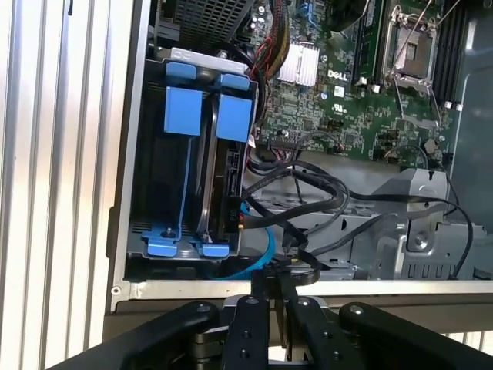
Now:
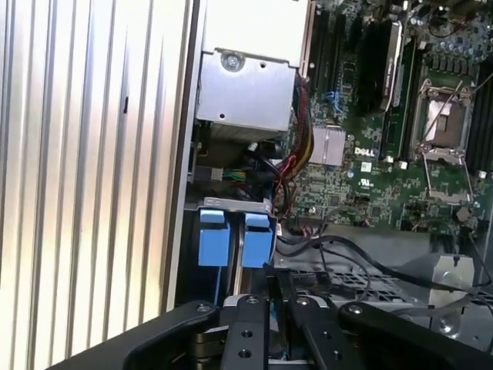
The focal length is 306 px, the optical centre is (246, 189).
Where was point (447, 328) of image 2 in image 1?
[423, 244]
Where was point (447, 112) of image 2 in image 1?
[416, 42]
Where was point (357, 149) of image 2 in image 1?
[330, 71]
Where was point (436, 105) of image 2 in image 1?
[405, 32]
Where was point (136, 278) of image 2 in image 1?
[88, 208]
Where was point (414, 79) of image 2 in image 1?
[385, 4]
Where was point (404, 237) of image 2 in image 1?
[376, 169]
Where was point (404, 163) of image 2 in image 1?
[377, 87]
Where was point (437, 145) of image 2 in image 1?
[406, 73]
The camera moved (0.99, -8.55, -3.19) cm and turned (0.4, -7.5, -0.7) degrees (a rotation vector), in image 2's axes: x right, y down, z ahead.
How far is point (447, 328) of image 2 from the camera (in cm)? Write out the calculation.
In image 1: (423, 244)
Lens distortion: small
Corrected for the turn = (423, 244) rotated by (-0.4, 7.5, 0.7) degrees = (481, 254)
Shift in y = 254 − 328 = -74 px
Pixels from centre = 254 − 189 = 65 px
Depth = (focal length × move down − pixels from centre × move ahead) ÷ shift = (306 × (-8.55) − 65 × (-3.19)) ÷ (-74) = (-2616.3 − (-207.35)) ÷ (-74) = -2408.95 ÷ (-74) = 32.6 cm
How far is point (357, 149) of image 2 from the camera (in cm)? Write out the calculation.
In image 1: (330, 71)
Lens distortion: small
Corrected for the turn = (330, 71) rotated by (-0.4, 7.5, 0.7) degrees = (376, 69)
Shift in y = 69 − 149 = -80 px
Pixels from centre = 69 − 189 = -120 px
Depth = (focal length × move down − pixels from centre × move ahead) ÷ shift = (306 × (-8.55) − (-120) × (-3.19)) ÷ (-80) = (-2616.3 − 382.8) ÷ (-80) = -2999.1 ÷ (-80) = 37.5 cm
